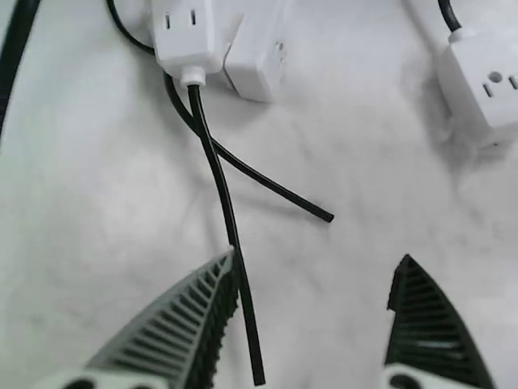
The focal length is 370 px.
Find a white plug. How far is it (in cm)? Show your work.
Pixel: (477, 68)
Opposite edges: (477, 35), (477, 149)
Size in pixels = 149 - 35 = 114 px
Real size: about 4.8 cm
Distance from the camera = focal length * real size / size in pixels = 370 * 4.8 / 114 = 15.6 cm
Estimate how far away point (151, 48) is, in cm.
19.1
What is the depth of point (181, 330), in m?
0.092
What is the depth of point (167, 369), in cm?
8.2
